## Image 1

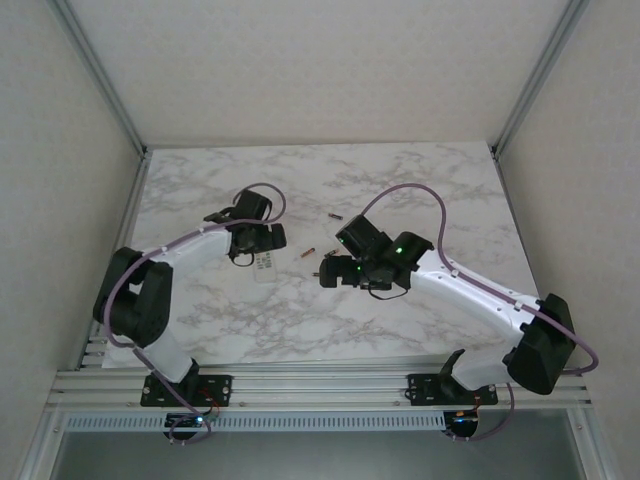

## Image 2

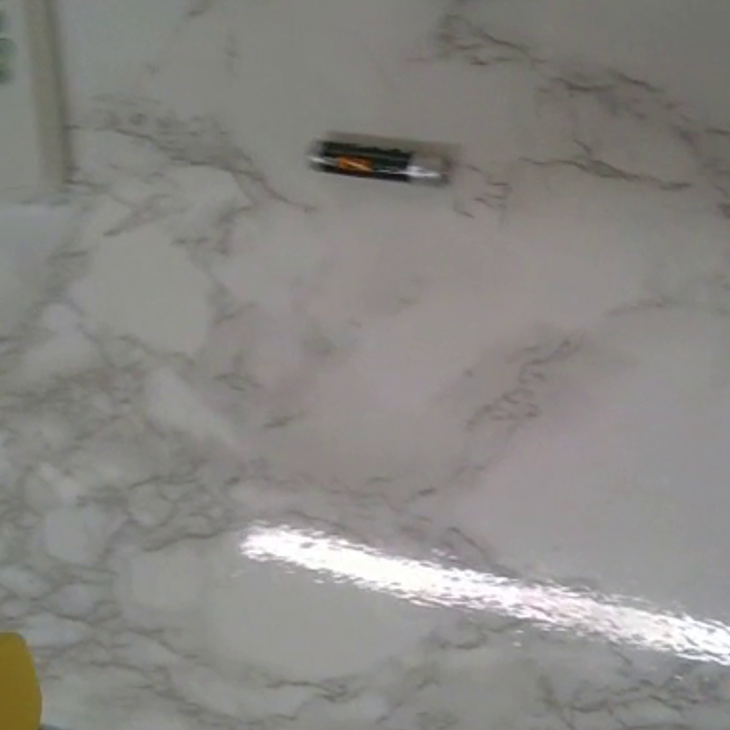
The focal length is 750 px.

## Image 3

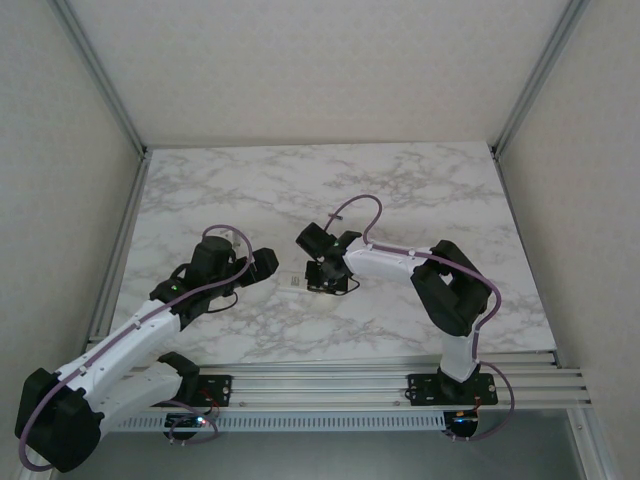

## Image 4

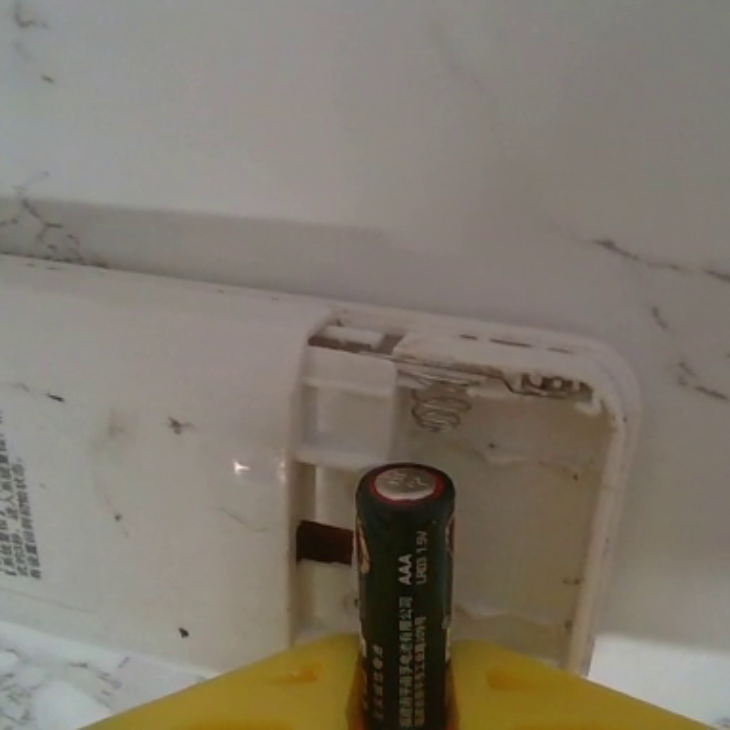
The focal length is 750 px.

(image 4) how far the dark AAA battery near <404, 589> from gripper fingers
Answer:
23 millimetres
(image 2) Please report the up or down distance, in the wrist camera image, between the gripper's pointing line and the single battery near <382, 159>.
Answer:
up: 39 millimetres
